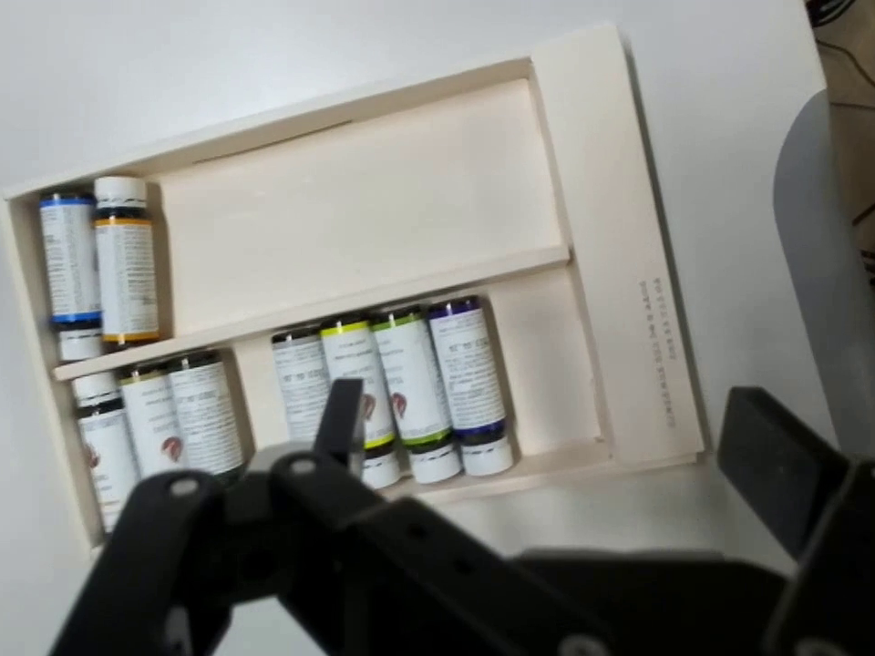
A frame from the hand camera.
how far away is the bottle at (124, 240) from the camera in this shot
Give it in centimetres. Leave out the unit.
31.5

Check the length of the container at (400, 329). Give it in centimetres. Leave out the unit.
8.0

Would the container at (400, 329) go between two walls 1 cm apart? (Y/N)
N

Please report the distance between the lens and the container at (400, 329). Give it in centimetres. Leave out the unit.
29.9

